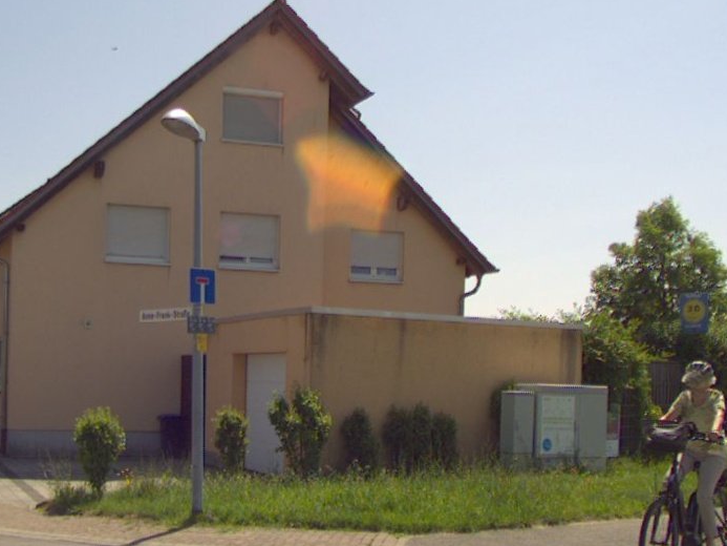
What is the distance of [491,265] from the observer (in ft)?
89.0

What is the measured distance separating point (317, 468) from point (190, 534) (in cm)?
436

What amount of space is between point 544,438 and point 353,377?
355cm

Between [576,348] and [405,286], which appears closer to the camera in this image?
[576,348]

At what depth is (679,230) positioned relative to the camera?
2648 cm

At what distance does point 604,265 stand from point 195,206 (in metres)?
10.0

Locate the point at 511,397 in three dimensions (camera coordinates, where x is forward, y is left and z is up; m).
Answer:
(17.80, -2.37, -1.98)

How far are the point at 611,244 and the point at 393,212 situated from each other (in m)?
5.16

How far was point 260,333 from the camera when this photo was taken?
60.0 ft

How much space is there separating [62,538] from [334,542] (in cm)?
300

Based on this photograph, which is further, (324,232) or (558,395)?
(324,232)

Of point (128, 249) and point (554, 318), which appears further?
point (128, 249)

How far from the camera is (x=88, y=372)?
21.7 metres

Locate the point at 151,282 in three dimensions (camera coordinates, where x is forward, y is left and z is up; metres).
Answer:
(22.40, 4.59, -0.16)

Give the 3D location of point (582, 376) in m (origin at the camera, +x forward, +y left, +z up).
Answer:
(19.84, -3.86, -1.83)

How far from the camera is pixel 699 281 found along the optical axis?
25.2m

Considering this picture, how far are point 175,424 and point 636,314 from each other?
9472mm

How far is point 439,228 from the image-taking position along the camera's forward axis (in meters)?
27.0

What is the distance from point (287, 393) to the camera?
1724 centimetres

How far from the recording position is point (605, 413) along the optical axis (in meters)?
18.9

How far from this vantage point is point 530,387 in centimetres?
1817

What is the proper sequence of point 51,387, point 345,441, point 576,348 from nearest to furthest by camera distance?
1. point 345,441
2. point 576,348
3. point 51,387

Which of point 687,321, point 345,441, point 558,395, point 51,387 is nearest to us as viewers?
point 345,441
